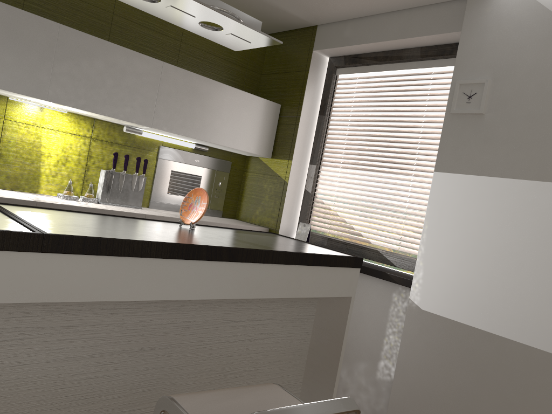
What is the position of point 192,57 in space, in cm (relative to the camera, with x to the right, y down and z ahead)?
(-62, -112, 358)

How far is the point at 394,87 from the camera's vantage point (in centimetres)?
1199

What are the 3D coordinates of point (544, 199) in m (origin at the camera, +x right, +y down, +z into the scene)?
(1.25, -0.03, 2.24)

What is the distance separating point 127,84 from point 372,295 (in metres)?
2.00

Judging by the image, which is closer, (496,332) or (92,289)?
(92,289)

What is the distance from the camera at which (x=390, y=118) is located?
12.0 metres

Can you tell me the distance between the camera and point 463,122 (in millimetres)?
2571

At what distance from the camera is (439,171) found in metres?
2.64

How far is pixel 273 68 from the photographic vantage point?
3940mm

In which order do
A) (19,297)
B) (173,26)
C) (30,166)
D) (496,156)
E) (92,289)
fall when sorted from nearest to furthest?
(19,297), (92,289), (496,156), (30,166), (173,26)

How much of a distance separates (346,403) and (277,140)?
2738 mm

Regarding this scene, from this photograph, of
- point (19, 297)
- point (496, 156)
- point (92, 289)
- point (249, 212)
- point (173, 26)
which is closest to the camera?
point (19, 297)

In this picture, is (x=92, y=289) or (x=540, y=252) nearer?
(x=92, y=289)

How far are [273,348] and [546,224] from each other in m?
1.40

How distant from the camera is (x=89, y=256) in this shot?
4.63 feet

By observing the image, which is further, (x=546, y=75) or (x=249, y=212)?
(x=249, y=212)

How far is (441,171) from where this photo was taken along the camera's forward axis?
2.63m

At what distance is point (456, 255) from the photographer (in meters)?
2.51

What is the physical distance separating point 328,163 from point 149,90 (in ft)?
30.1

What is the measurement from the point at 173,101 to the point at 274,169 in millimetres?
994

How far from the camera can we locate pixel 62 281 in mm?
1371

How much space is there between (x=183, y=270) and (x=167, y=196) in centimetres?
204

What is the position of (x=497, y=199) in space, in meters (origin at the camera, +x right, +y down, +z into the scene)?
(1.11, -0.04, 2.39)
